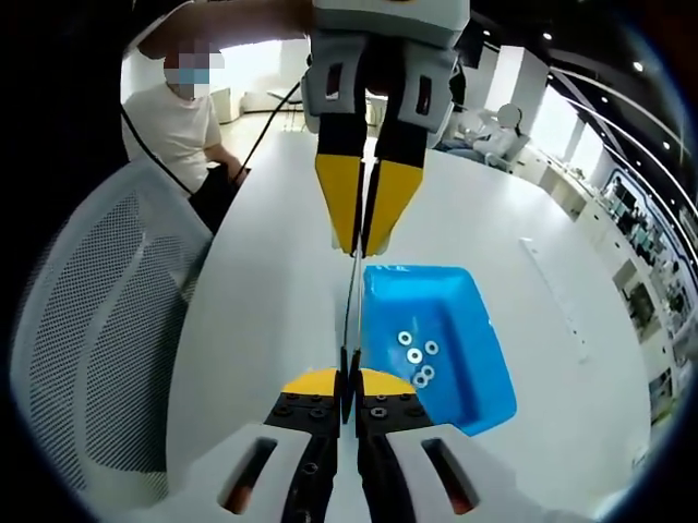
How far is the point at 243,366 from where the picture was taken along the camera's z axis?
18.4 cm

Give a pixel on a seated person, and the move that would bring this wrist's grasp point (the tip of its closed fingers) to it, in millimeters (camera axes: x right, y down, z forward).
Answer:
[187,121], offset (-545, -539, 373)

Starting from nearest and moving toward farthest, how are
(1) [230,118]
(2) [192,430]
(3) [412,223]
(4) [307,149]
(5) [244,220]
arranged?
(2) [192,430]
(5) [244,220]
(3) [412,223]
(4) [307,149]
(1) [230,118]

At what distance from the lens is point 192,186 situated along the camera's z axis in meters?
0.644

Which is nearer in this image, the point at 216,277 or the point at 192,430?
the point at 192,430

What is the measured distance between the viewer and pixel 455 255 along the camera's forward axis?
33.1 cm

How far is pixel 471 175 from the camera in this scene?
0.587 m

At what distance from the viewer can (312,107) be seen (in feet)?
0.295

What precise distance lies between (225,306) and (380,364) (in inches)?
6.70

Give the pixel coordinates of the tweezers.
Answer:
(354,300)

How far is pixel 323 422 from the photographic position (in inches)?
2.50

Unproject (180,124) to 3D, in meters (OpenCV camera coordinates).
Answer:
(-0.551, -0.456, 0.480)

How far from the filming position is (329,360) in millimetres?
204

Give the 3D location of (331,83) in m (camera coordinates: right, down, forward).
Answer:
(-0.010, -0.090, 0.087)

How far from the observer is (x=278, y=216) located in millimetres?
331

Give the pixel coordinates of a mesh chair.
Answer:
[99,328]

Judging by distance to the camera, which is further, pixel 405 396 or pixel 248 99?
pixel 248 99

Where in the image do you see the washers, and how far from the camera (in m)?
(417,355), 0.215 m

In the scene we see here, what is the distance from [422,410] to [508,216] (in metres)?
0.563

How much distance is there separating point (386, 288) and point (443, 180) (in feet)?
1.346

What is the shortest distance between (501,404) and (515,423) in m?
0.072

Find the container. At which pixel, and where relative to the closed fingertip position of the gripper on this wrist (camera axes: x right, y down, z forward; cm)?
[458,328], offset (11.6, 0.8, 10.9)
